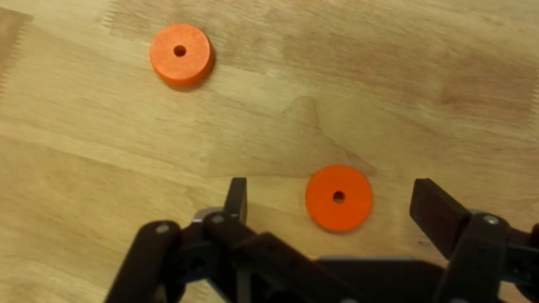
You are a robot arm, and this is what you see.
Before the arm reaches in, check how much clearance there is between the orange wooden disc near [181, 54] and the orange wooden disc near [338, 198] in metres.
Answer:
approximately 0.086 m
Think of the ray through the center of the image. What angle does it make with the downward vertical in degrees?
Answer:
approximately 7 deg
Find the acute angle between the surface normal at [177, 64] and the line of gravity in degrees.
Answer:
approximately 2 deg
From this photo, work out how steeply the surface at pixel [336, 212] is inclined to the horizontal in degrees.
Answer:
approximately 4 deg
